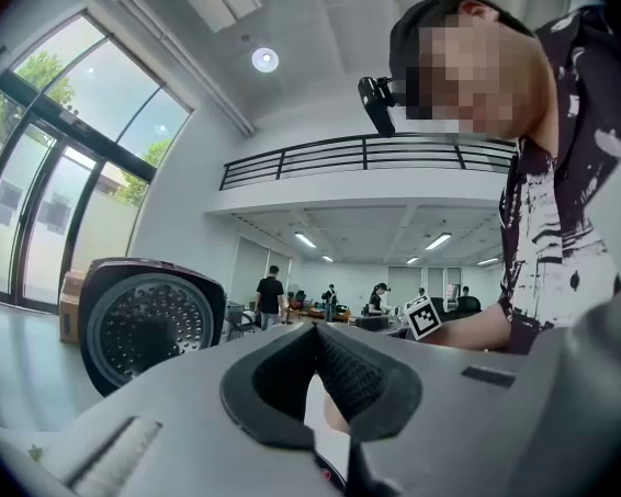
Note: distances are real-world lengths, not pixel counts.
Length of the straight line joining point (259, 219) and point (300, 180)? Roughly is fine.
2.0 metres
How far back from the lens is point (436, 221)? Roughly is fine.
2.9 metres
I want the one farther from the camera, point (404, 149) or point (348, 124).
point (348, 124)
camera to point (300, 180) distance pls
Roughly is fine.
2.5 metres
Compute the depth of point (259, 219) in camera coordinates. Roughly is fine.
4.1 metres
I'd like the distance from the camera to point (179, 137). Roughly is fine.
2.4 metres
